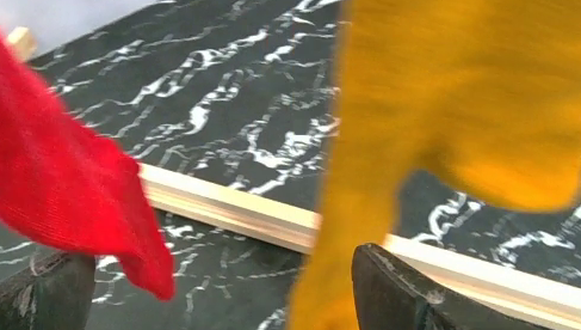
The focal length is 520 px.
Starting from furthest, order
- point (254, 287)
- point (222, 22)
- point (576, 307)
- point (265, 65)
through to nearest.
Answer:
point (222, 22)
point (265, 65)
point (254, 287)
point (576, 307)

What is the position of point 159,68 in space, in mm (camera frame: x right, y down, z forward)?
(-131, -95, 511)

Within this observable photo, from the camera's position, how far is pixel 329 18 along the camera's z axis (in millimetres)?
548

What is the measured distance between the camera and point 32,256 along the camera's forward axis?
392mm

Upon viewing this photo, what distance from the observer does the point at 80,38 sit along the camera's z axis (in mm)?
542

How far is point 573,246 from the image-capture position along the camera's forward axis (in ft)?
1.279

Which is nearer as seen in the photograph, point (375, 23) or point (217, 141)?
point (375, 23)

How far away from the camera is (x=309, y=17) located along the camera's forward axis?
0.551 metres

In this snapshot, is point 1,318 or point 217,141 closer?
point 1,318

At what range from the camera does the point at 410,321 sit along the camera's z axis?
98 millimetres

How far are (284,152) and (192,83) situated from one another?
0.404 feet

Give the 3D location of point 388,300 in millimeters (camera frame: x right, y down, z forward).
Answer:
(21, 30, 114)

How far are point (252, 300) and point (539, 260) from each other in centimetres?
21.0

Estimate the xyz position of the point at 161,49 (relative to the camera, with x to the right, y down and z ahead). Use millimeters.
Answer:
(-133, -118, 528)

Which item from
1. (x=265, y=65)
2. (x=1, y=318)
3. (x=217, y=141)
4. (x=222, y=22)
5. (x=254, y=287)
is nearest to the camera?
(x=1, y=318)

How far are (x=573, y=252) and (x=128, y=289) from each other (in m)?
0.327

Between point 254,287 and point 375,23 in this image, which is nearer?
point 375,23

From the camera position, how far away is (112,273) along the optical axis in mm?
382

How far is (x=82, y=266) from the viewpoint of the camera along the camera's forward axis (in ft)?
0.428

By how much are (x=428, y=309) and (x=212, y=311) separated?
0.292 metres

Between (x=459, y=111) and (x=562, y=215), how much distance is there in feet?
1.005

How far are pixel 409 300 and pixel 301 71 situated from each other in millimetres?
420

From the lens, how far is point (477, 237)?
0.395 m
